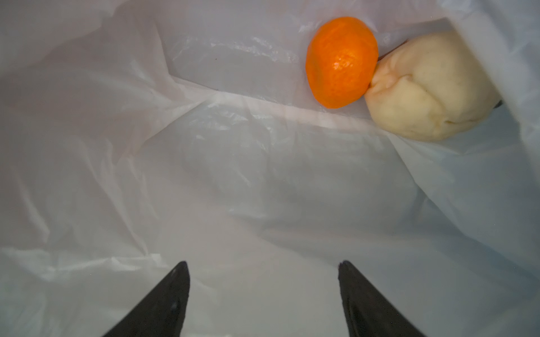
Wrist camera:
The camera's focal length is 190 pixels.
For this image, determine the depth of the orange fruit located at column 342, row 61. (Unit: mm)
142
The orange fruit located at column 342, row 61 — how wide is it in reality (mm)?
56
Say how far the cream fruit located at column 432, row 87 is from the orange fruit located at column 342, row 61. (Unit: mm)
60
